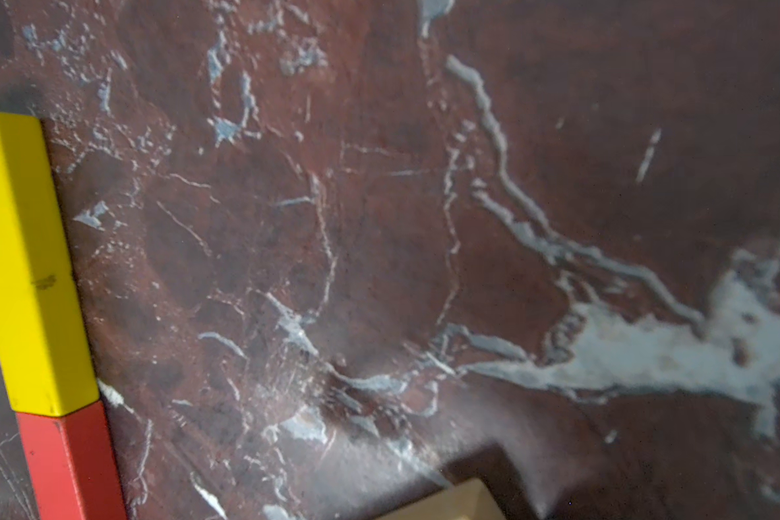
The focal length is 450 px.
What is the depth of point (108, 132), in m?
0.13
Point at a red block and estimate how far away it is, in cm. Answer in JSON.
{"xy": [74, 472], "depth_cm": 14.9}
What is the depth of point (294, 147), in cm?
10.6
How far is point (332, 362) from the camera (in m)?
0.11
